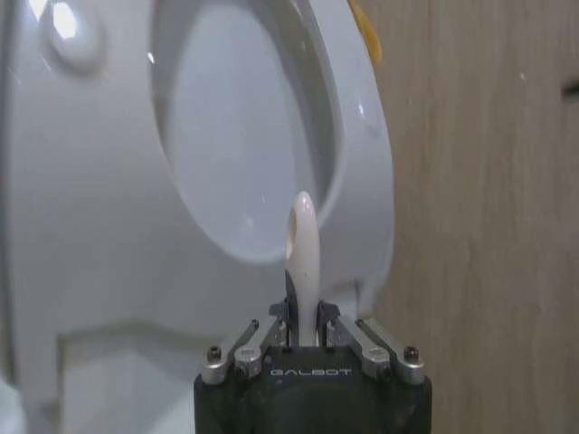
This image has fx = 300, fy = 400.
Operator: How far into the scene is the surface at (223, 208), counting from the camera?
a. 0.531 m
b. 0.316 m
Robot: b. 0.316 m
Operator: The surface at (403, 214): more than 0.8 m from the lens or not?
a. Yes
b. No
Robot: b. No
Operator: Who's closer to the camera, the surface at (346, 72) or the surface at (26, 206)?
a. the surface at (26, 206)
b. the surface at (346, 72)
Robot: a. the surface at (26, 206)
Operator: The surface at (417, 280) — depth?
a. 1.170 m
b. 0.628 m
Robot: b. 0.628 m
